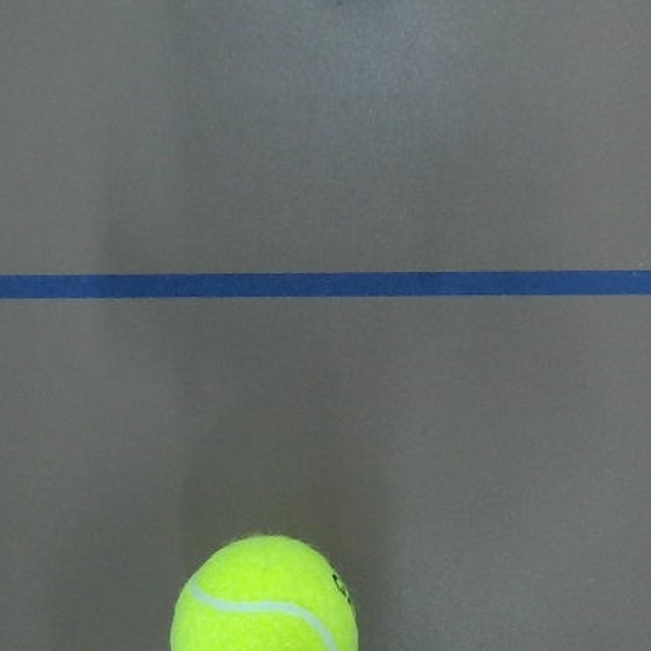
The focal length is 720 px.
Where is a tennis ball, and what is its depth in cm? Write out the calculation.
Pixel: (264, 622)
Endpoints: (173, 621), (355, 621)
Size in pixels = 355 - 173 = 182 px
Real size ~ 6.4 cm
Depth = focal length * real size / size in pixels = 720 * 6.4 / 182 = 25.3 cm
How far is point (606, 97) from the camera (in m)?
0.303
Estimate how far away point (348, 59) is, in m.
0.307
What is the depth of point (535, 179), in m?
0.303
